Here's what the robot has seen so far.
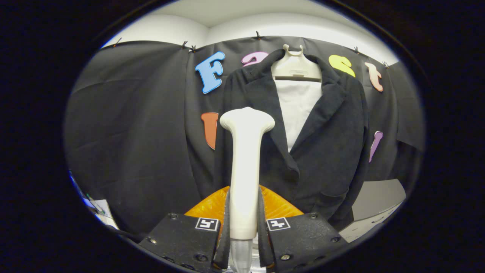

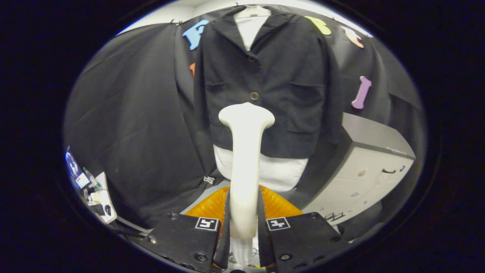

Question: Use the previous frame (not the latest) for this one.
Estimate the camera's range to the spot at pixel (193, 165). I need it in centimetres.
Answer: 90.4 centimetres

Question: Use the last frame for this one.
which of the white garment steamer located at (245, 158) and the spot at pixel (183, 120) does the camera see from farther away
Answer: the spot at pixel (183, 120)

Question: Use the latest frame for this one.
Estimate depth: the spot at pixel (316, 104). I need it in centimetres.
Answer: 25.7 centimetres

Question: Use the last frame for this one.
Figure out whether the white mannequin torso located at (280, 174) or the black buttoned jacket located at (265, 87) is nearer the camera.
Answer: the black buttoned jacket

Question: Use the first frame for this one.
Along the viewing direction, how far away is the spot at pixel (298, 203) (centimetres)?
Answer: 24.8 centimetres

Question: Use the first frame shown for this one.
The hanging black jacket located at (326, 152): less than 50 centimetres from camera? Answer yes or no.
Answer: yes

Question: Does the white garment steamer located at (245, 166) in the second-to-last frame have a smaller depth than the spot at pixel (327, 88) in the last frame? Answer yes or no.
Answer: yes

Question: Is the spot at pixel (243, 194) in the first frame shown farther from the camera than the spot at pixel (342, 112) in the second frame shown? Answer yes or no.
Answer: no

